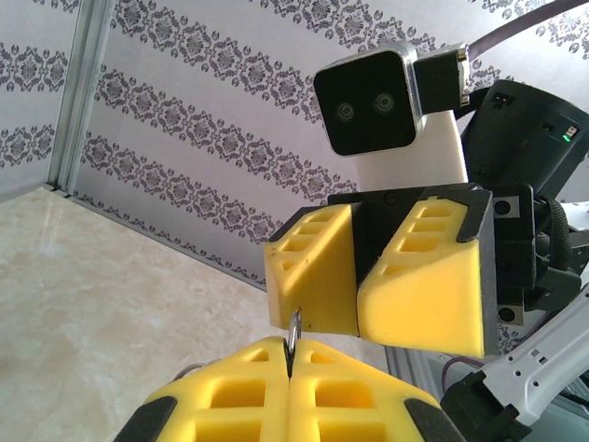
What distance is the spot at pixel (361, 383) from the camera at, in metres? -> Roughly 0.070 m from the viewpoint.
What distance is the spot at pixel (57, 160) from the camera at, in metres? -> Roughly 0.712 m from the viewpoint.
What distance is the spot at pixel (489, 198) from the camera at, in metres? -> Roughly 0.127 m from the viewpoint.
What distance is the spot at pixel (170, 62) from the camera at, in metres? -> Roughly 0.654 m from the viewpoint.
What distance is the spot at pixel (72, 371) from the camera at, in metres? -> Roughly 0.390 m from the viewpoint.
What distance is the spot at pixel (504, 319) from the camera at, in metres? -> Roughly 0.158 m from the viewpoint.
